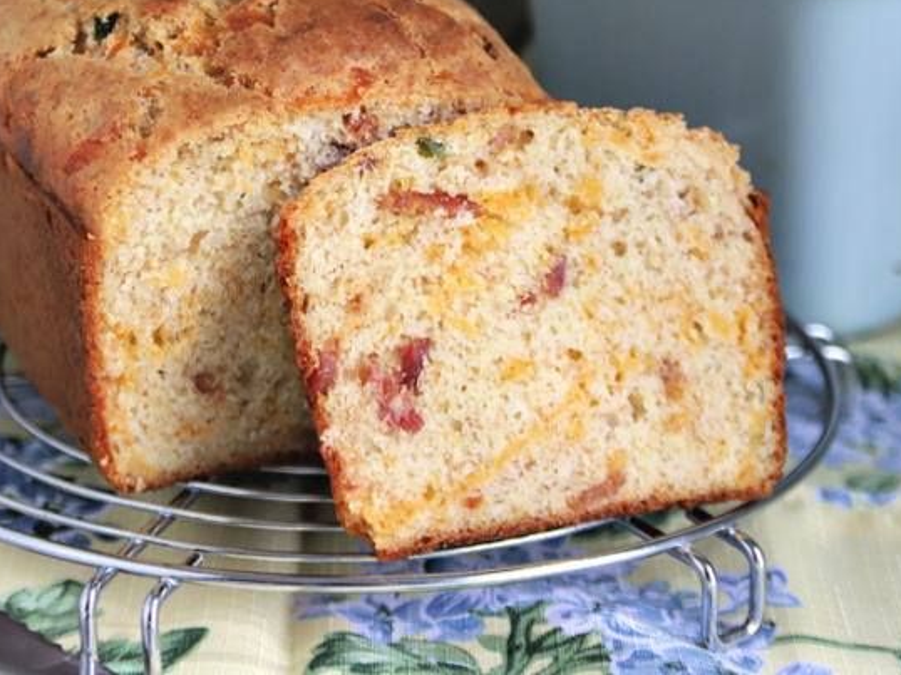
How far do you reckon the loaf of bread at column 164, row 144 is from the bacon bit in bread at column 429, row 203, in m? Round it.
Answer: 0.06 metres
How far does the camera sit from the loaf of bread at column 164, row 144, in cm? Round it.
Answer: 44 centimetres
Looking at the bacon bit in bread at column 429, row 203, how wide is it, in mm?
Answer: 5 millimetres
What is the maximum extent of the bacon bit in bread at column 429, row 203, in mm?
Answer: 21 millimetres
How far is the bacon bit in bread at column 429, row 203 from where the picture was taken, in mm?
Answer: 435 millimetres
